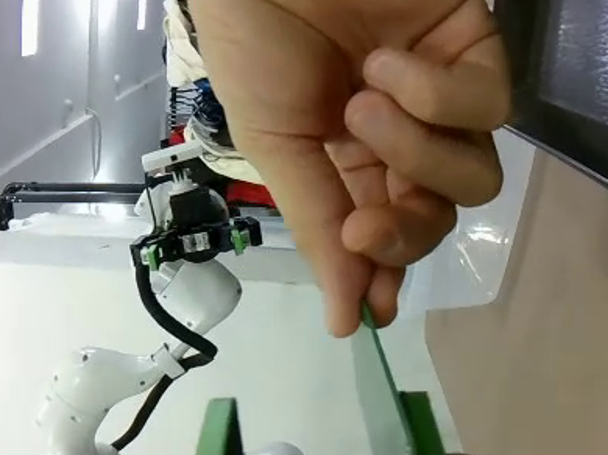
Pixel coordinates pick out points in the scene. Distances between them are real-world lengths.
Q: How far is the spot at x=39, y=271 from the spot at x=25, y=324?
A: around 24 cm
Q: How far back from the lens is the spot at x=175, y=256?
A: around 64 cm
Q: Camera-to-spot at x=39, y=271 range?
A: around 180 cm
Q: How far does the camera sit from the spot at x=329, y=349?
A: around 193 cm
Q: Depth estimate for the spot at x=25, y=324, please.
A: around 188 cm
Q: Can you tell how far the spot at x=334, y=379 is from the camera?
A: around 197 cm
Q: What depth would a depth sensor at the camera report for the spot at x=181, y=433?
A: around 207 cm
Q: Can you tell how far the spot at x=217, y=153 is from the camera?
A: around 181 cm
